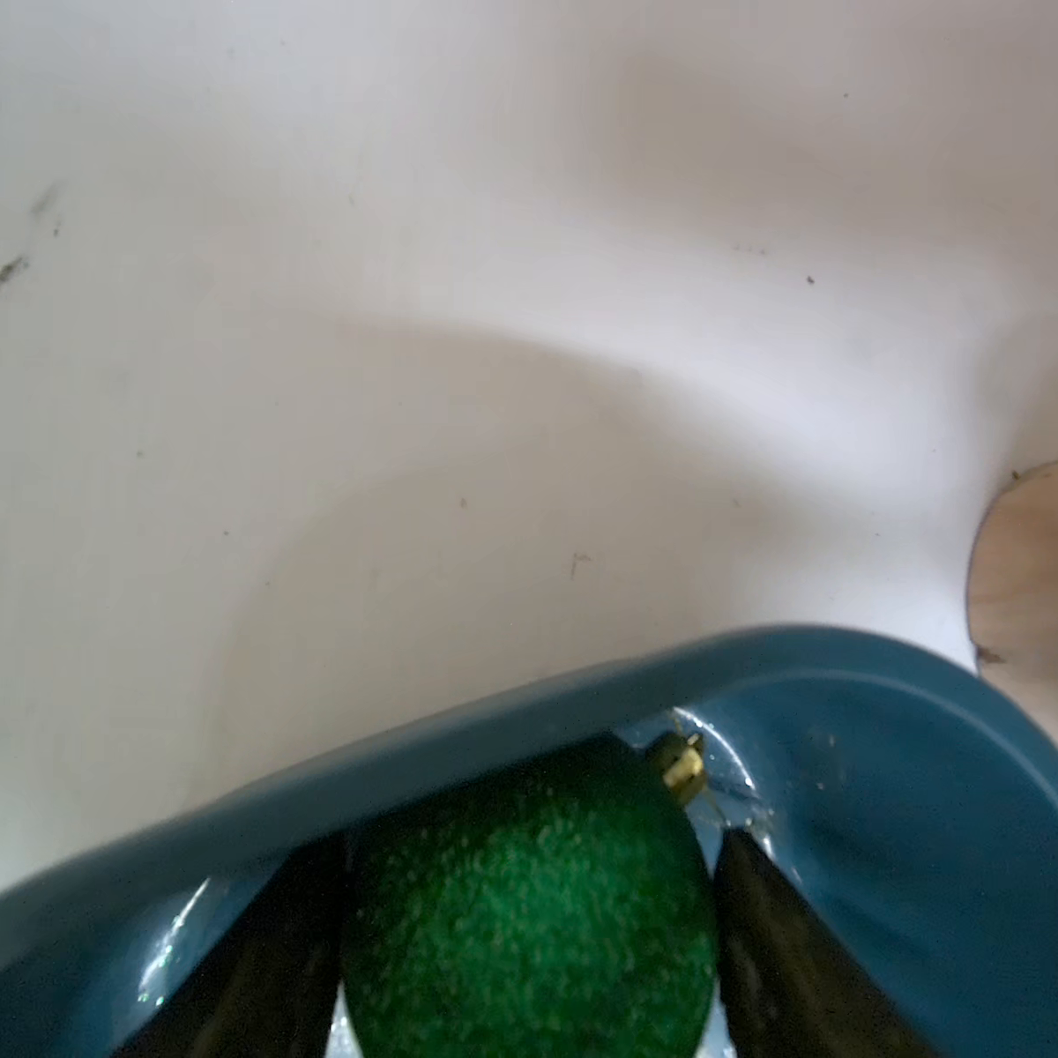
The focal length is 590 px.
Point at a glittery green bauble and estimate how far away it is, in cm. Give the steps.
Location: (529, 931)
Edges: (357, 897), (711, 897)
Apparent size = 711 - 357 = 354 px
Actual size: about 4.8 cm
Depth = focal length * actual size / apparent size = 590 * 4.8 / 354 = 8.0 cm
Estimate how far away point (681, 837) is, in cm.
8.4
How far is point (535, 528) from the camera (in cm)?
12.9
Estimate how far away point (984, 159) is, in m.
0.160
